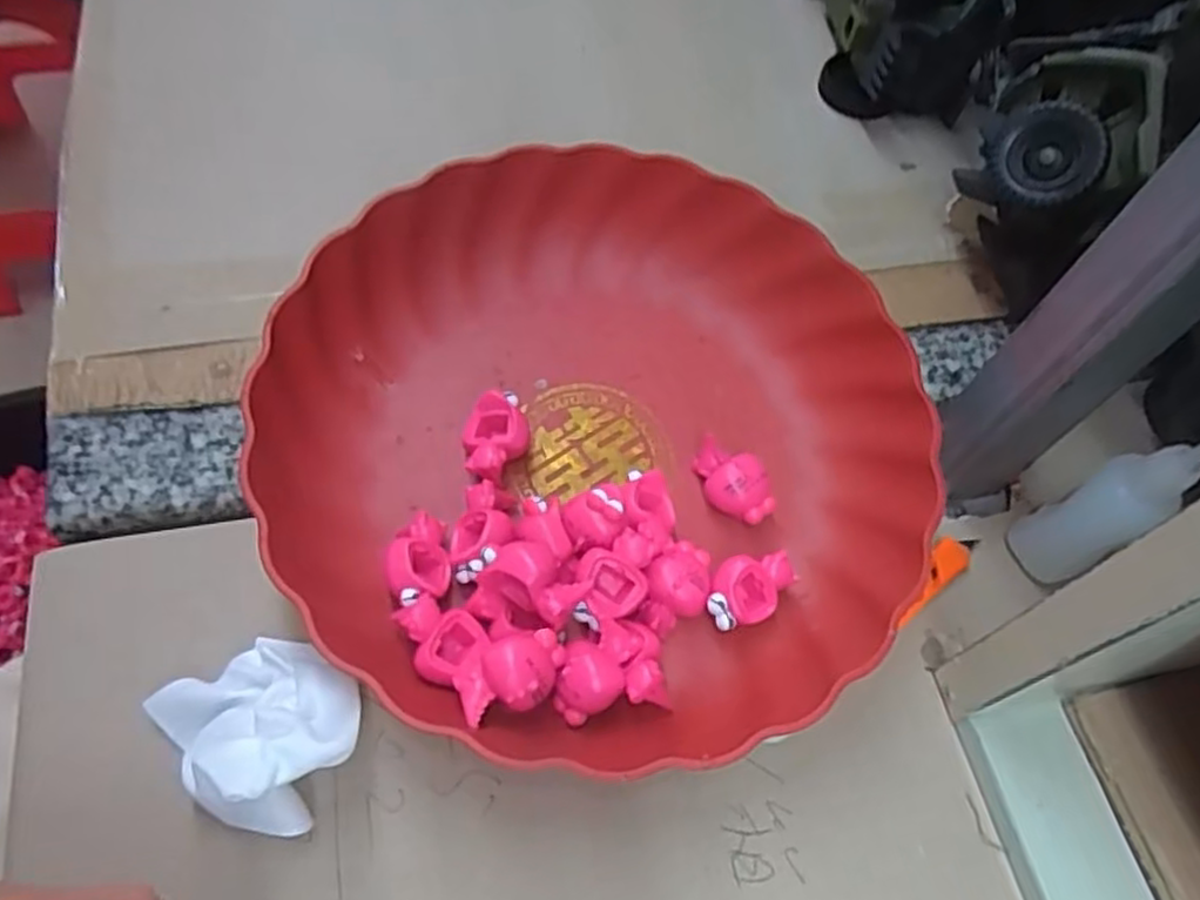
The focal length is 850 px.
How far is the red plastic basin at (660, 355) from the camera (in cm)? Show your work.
Edges: (239, 461), (939, 461)
Physical size ≈ 27.0 cm
Size in the image = 939 − 239 = 700 px
Depth = focal length × physical size / size in the image = 850 × 27.0 / 700 = 32.8 cm
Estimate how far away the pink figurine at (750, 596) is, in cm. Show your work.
Edges: (712, 580), (794, 580)
Physical size ≈ 3.1 cm
Size in the image = 794 − 712 = 82 px
Depth = focal length × physical size / size in the image = 850 × 3.1 / 82 = 32.1 cm
